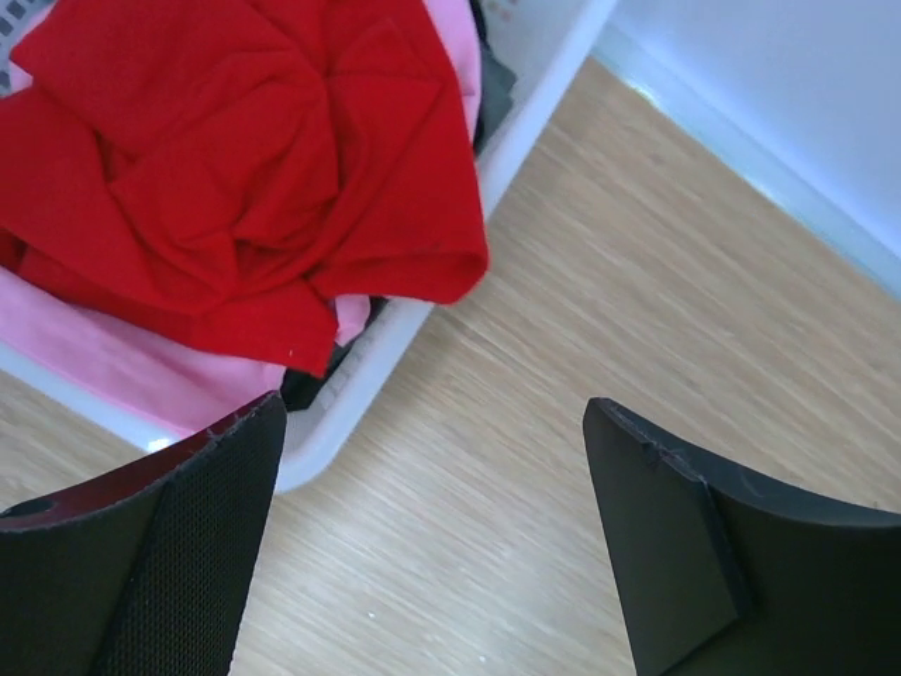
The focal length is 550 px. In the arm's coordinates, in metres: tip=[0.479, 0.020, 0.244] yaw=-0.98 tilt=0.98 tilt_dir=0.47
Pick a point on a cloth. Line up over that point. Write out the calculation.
Cloth: at (261, 168)
Going straight down, the gripper lands at: (384, 398)
Gap right in the picture ≈ -0.065 m
Gap up in the picture ≈ 0.109 m
Picture right, in the arm's axes = (cos(yaw), sin(yaw)) = (cos(-0.98), sin(-0.98)) = (0.557, -0.830)
Picture up, in the arm's axes = (-sin(yaw), cos(yaw)) = (0.830, 0.557)
Move = gap right × picture right + gap up × picture up = -0.065 × (0.557, -0.830) + 0.109 × (0.830, 0.557) = (0.054, 0.115) m
Target = tip + move = (0.479, 0.020) + (0.054, 0.115) = (0.533, 0.135) m
Distance to move = √(0.054² + 0.115²) = 0.127 m
Lined up already (within 0.02 m)? 0.127 ≥ 0.02, so no
